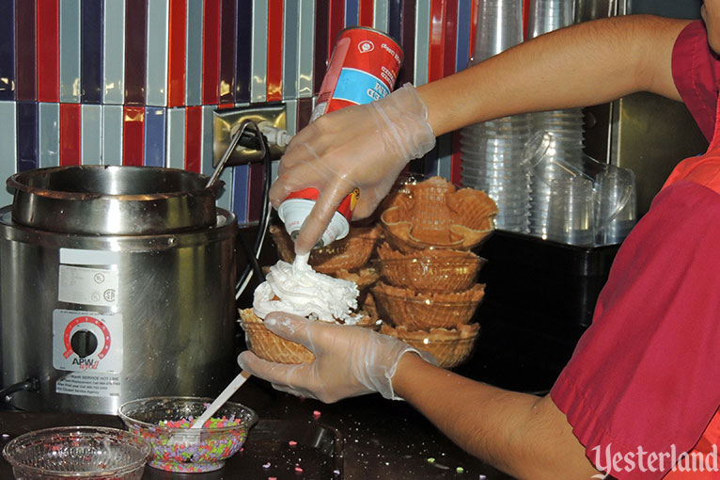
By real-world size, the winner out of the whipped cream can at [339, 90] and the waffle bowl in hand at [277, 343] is the whipped cream can.
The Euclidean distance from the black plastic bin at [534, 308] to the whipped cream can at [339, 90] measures 0.51 metres.
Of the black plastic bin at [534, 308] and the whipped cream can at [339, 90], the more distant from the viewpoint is the black plastic bin.
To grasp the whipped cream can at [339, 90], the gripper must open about 0.07 metres.
